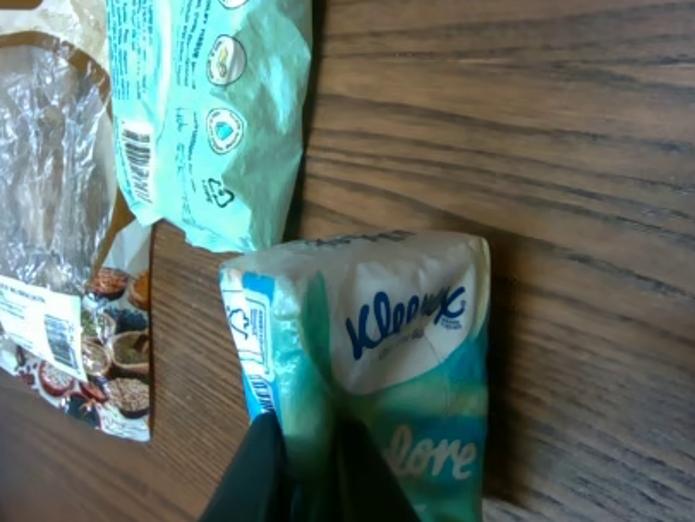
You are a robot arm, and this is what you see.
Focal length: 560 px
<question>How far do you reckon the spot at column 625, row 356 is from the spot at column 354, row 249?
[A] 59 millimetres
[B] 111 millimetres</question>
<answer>[A]</answer>
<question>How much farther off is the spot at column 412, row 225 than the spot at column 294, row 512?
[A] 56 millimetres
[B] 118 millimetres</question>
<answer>[A]</answer>
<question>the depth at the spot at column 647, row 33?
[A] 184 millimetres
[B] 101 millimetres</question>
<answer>[B]</answer>
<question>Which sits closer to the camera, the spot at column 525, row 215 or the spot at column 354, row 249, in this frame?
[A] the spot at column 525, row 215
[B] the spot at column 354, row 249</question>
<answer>[B]</answer>
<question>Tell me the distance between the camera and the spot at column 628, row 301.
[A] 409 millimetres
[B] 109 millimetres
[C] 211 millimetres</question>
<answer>[B]</answer>
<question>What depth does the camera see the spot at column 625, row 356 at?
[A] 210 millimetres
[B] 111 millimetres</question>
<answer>[B]</answer>
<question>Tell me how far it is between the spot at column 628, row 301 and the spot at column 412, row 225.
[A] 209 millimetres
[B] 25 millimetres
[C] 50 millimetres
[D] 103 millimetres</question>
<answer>[C]</answer>
